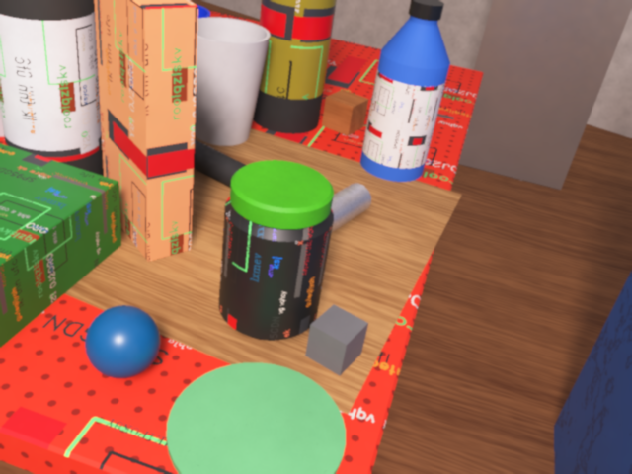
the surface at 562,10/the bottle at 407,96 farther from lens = the surface at 562,10
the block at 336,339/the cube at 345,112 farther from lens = the cube
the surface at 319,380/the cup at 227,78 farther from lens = the cup at 227,78
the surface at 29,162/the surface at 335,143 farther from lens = the surface at 335,143
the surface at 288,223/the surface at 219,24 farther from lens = the surface at 219,24
